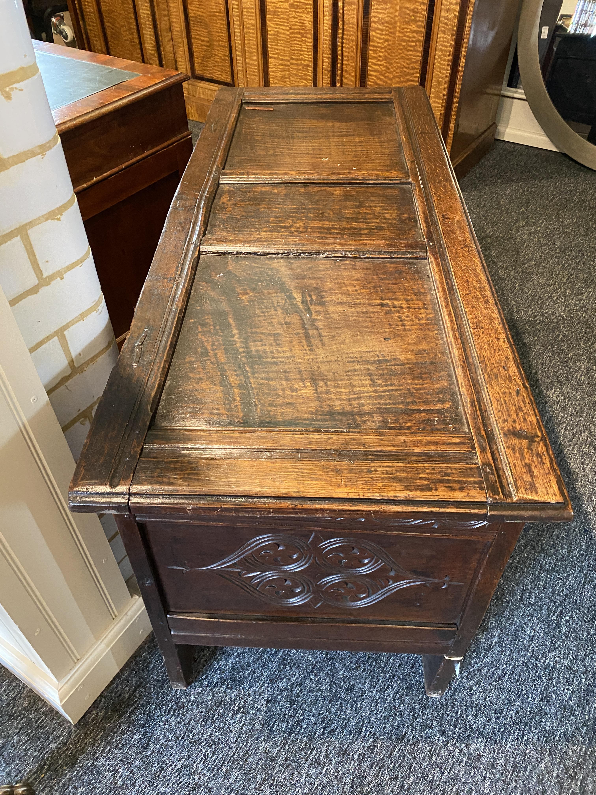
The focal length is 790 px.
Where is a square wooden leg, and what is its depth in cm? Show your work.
Pixel: (156, 606)
Edges: (122, 517), (186, 687)
Apparent span = sqrt((186 - 122)^2 + (687 - 517)^2) = 182 px
True span: about 28.1 cm
Depth = focal length * true span / apparent span = 790 * 28.1 / 182 = 122.0 cm
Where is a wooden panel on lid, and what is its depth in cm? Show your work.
Pixel: (312, 348)
Edges: (176, 346), (446, 351)
Apparent span = sqrt((446 - 176)^2 + (351 - 346)^2) = 270 px
True span: about 40.2 cm
Depth = focal length * true span / apparent span = 790 * 40.2 / 270 = 117.6 cm
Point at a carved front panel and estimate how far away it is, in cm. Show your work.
Pixel: (313, 572)
Edges: (156, 563), (470, 579)
Apparent span = sqrt((470 - 156)^2 + (579 - 563)^2) = 314 px
True span: about 46.1 cm
Depth = focal length * true span / apparent span = 790 * 46.1 / 314 = 116.0 cm
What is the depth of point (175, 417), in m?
1.085
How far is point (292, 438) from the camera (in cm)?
104.7
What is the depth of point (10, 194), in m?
1.047
